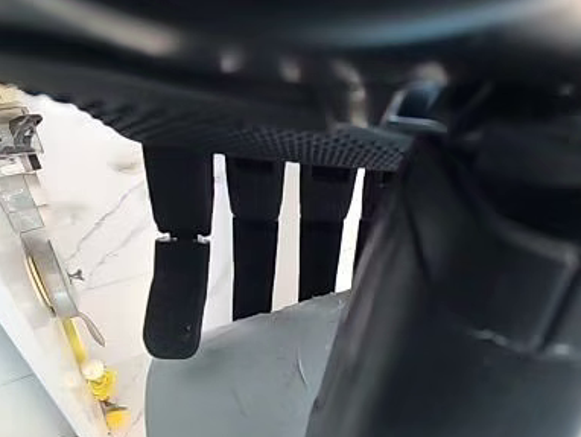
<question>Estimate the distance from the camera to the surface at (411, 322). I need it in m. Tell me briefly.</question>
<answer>0.054 m.</answer>
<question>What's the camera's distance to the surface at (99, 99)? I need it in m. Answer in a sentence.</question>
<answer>Its depth is about 0.067 m.</answer>
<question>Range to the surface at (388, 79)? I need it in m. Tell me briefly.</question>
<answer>0.056 m or so.</answer>
